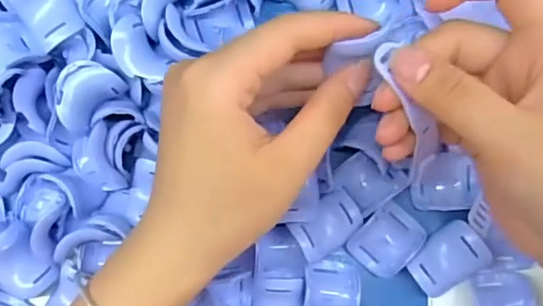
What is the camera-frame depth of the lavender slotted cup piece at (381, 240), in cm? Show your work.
Edges: (362, 266), (412, 216)
True size across the view ≈ 3.9 cm
Size in the image = √((412 - 362)² + (266 - 216)²) = 71 px
Focal length ≈ 580 px
Depth = focal length × true size / size in the image = 580 × 3.9 / 71 = 31.9 cm
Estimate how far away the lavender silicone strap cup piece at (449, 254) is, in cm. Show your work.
Edges: (414, 281), (480, 236)
True size across the view ≈ 4.3 cm
Size in the image = √((480 - 414)² + (281 - 236)²) = 80 px
Depth = focal length × true size / size in the image = 580 × 4.3 / 80 = 31.2 cm
